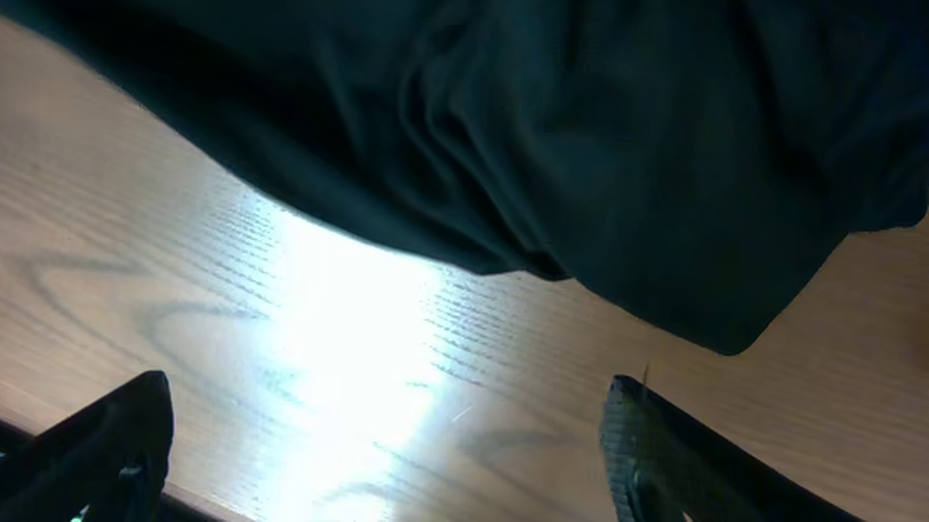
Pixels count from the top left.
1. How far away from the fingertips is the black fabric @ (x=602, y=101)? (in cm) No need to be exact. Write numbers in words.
twenty centimetres
